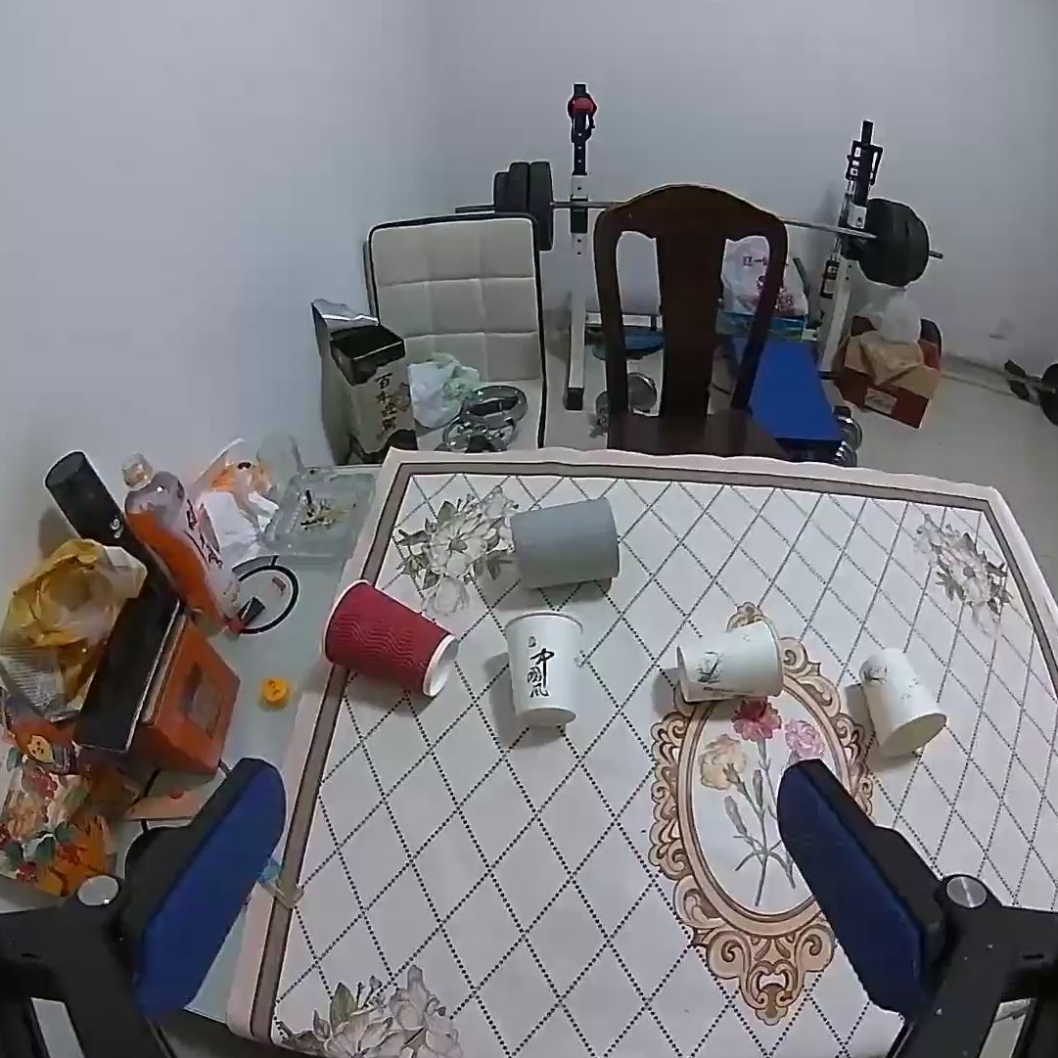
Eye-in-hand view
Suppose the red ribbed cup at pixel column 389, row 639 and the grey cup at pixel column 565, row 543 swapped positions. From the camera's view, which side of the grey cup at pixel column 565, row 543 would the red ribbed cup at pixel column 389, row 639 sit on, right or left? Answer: Right.
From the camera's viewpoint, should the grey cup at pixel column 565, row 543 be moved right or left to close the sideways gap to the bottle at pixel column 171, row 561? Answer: Left.
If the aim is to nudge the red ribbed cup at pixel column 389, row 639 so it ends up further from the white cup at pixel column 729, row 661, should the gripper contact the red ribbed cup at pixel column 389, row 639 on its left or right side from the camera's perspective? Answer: Right.
